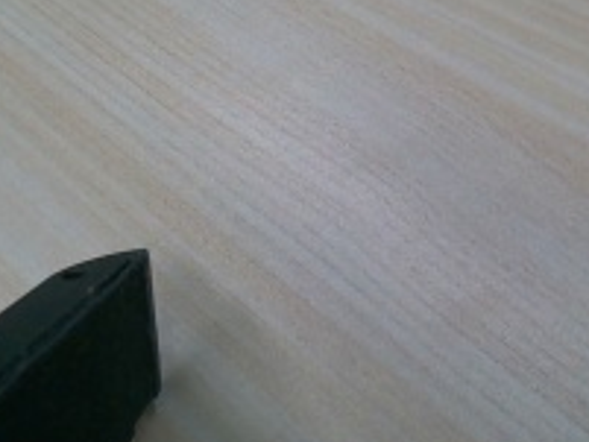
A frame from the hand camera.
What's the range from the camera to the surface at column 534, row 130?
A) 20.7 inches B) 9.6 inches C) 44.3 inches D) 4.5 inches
D
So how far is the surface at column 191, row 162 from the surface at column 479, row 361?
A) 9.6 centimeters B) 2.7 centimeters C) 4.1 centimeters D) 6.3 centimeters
D
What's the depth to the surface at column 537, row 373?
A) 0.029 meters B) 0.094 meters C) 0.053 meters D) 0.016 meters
B
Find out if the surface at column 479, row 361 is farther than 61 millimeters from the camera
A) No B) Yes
B
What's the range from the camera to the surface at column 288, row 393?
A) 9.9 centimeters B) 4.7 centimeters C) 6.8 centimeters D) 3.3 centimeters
A
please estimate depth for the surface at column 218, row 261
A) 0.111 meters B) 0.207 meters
A
